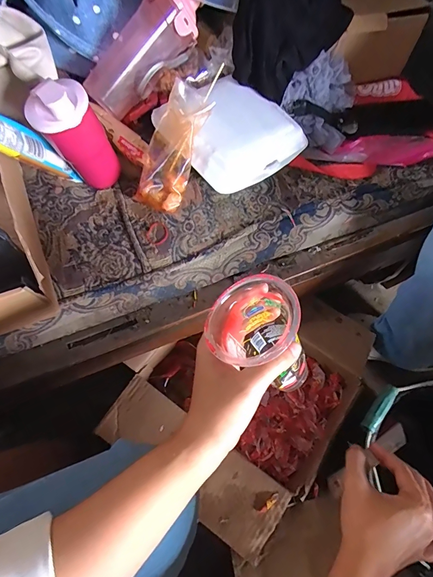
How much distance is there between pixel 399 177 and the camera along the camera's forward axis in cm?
53.3

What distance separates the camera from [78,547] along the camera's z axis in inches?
8.71

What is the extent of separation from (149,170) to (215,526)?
557 mm

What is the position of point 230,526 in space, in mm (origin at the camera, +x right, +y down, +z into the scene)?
(23, 379, 542)

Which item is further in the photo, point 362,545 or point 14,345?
point 14,345

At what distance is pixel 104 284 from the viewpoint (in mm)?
450

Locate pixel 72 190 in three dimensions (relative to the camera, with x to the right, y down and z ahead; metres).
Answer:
(-0.217, -0.147, 0.510)

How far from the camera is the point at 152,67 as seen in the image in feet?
1.642

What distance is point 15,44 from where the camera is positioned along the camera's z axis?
0.480m

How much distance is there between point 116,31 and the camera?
0.537 meters

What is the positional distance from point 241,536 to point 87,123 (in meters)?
0.639

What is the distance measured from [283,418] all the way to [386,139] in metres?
0.492

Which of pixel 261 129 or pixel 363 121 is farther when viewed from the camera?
pixel 363 121

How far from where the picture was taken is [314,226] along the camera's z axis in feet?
1.679

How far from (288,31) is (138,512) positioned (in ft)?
1.890

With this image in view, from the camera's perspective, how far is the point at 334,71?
1.722ft

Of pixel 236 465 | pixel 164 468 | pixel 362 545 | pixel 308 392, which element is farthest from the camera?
pixel 308 392

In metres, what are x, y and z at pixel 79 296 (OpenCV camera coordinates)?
(-0.178, 0.010, 0.441)

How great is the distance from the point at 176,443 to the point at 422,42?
1206 millimetres

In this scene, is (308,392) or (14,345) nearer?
(14,345)

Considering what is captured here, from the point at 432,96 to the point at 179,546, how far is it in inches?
49.60

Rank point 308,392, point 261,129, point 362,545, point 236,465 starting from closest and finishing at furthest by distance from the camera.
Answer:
point 362,545 → point 261,129 → point 236,465 → point 308,392

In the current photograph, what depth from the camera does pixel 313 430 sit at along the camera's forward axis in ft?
2.062
